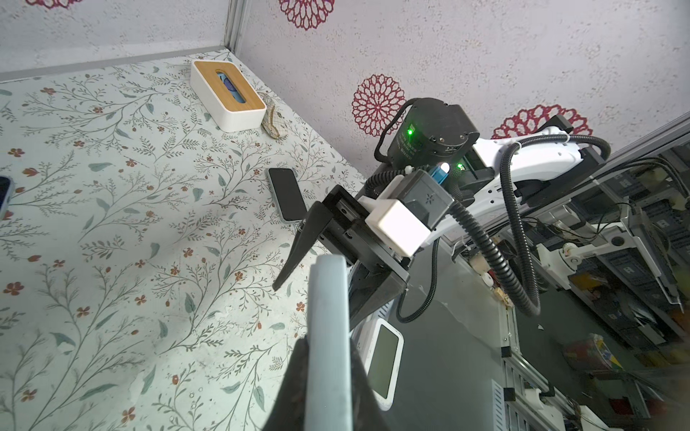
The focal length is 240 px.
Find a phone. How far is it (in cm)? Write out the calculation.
Pixel: (284, 184)
Opposite edges: (278, 168), (295, 222)
Size in the image = sqrt((295 - 278)^2 + (222 - 168)^2) = 57 px
Real size: about 14.5 cm
Distance from the camera = focal length * real size / size in the image = 240 * 14.5 / 57 = 61.1 cm
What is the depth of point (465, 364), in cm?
61.5
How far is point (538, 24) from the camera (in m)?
0.516
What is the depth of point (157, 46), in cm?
66.6
